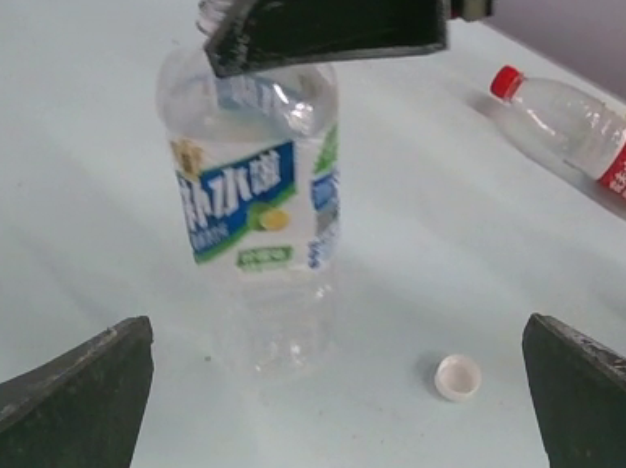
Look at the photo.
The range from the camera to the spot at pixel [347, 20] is 21.9cm.
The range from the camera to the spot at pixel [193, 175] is 24.5cm.
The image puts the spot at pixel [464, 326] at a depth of 48.3cm.
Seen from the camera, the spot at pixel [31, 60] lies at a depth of 61.4cm.
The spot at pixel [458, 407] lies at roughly 44.2cm from the camera.
